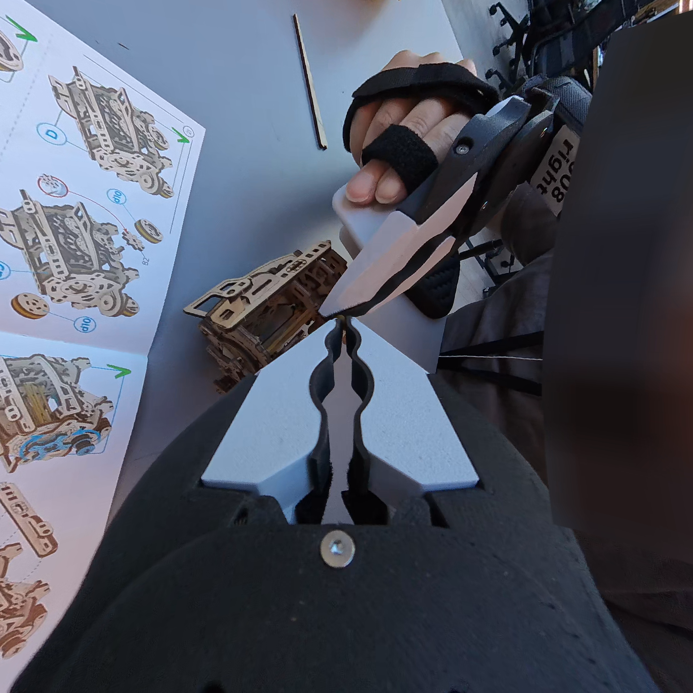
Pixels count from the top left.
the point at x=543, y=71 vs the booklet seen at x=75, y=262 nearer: booklet seen at x=75, y=262
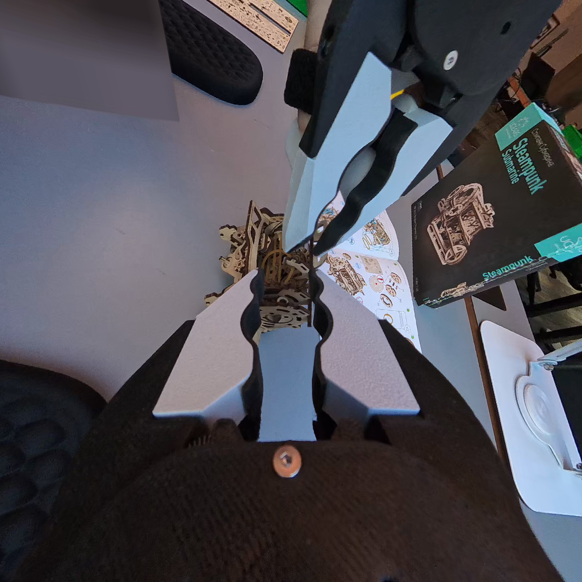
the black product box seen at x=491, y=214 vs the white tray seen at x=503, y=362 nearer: black product box
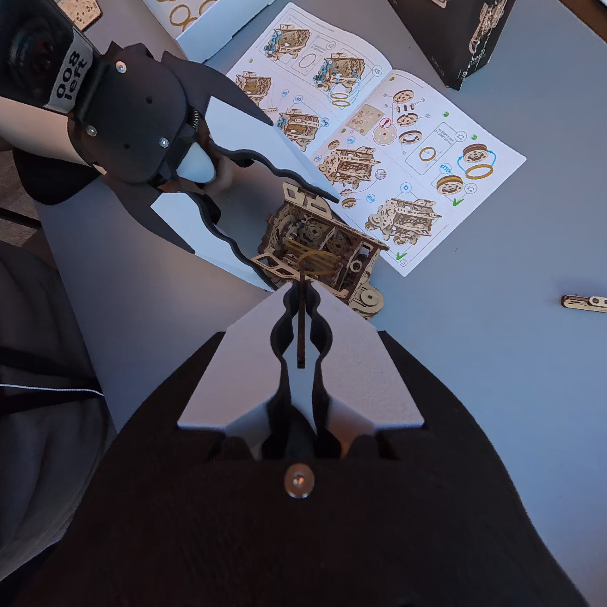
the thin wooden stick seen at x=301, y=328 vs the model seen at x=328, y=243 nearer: thin wooden stick
